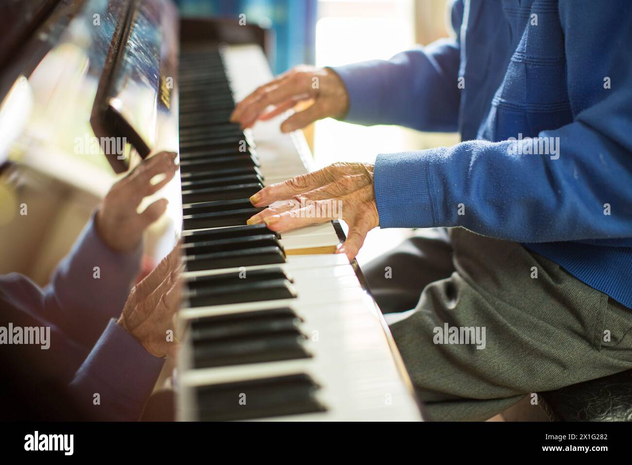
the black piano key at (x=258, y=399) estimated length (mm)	90
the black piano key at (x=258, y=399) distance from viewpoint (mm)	639
